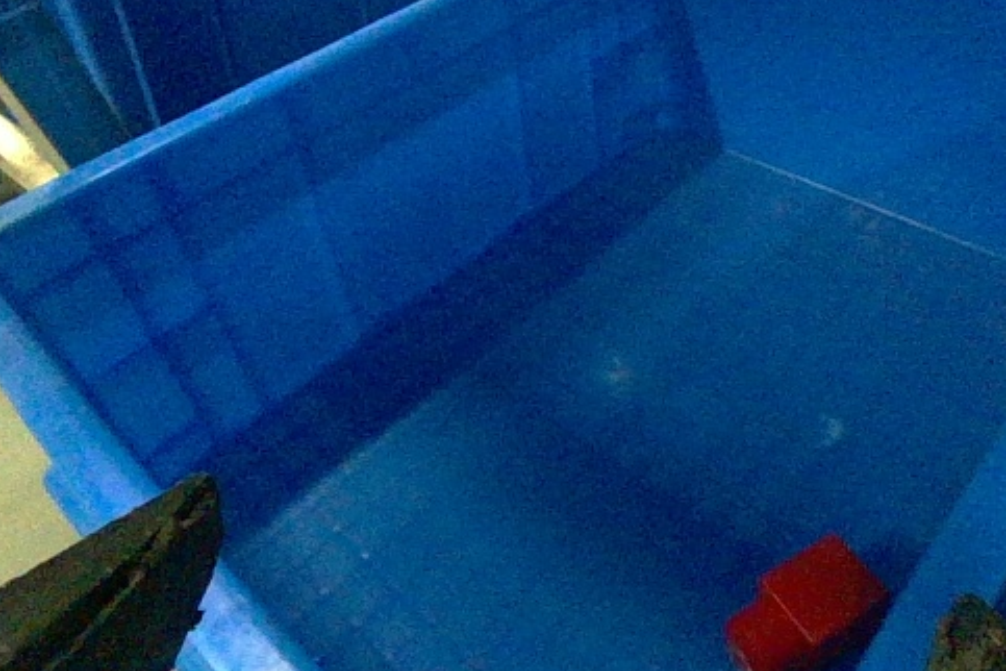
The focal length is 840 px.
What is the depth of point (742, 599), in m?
0.349
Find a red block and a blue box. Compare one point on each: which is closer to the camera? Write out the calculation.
Red block: at (807, 609), depth: about 31.1 cm
Blue box: at (390, 188), depth: about 43.0 cm
Compare the depths: 31.1 < 43.0
Closer to the camera: red block
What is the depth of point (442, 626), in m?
0.351
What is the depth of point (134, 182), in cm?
32.6
